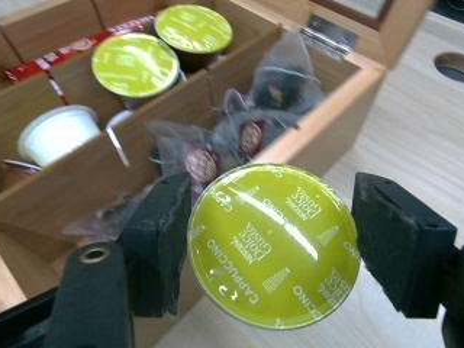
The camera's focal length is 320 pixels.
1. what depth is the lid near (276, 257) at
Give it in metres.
approximately 0.081 m
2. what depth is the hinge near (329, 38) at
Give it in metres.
approximately 0.213 m
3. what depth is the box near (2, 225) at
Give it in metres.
approximately 0.148 m
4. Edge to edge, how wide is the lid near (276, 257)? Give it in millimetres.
approximately 45 mm
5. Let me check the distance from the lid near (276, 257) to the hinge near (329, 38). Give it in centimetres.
approximately 18.1 cm
